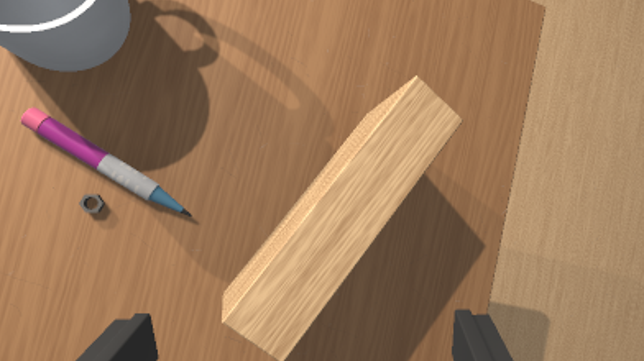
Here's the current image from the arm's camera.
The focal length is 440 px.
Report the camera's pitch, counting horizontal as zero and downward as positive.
about 77°
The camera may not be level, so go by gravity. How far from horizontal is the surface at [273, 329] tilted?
about 0°
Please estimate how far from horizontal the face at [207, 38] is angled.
about 0°
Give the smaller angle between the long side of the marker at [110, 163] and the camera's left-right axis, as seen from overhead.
about 33°
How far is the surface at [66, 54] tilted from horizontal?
about 86°
